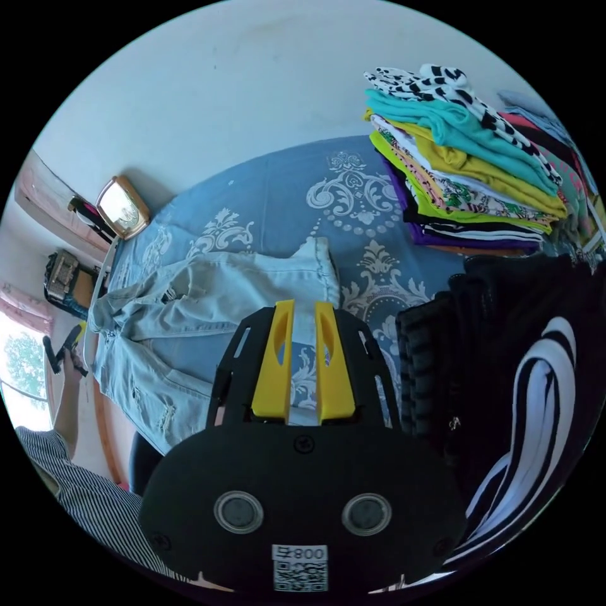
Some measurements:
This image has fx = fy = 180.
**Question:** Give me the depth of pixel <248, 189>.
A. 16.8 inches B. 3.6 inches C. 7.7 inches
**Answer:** A

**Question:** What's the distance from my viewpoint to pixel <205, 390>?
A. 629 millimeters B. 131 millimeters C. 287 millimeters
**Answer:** C

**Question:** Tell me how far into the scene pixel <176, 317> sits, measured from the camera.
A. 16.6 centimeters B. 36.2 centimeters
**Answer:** B

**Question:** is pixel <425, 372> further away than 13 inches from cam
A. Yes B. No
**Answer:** B

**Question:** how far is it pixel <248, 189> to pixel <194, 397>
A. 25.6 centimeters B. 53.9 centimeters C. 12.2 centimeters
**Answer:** B

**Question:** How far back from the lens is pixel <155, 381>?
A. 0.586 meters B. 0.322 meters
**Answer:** B

